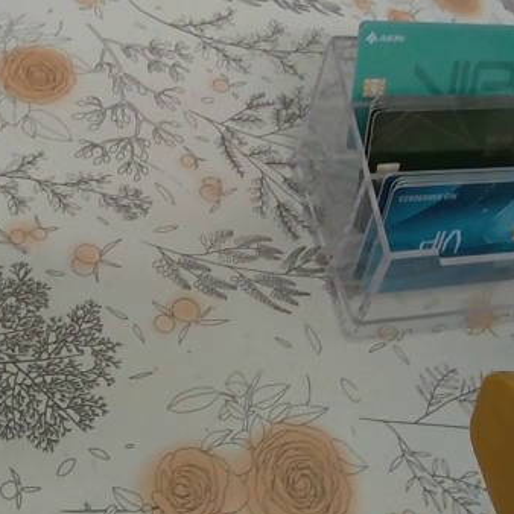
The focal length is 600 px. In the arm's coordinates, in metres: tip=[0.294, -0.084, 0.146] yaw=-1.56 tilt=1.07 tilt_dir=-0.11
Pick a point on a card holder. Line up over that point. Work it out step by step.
Card holder: pixel (417, 289)
Spot straight below the gripper: (105, 513)
Gap right in the image: about 0.132 m
Gap up in the image: about 0.088 m
Image right, in the arm's axes = (cos(yaw), sin(yaw)) = (cos(-1.56), sin(-1.56)) = (0.011, -1.000)
Image up, in the arm's axes = (-sin(yaw), cos(yaw)) = (1.000, 0.011)
Move = gap right * image right + gap up * image up = 0.132 * (0.011, -1.000) + 0.088 * (1.000, 0.011) = (0.089, -0.131) m
Goal = tip + move = (0.294, -0.084) + (0.089, -0.131) = (0.383, -0.215) m
Distance to move = sqrt(0.089^2 + (-0.131)^2) = 0.158 m
Already lined up (within 0.02 m)? 0.158 >= 0.02, so no
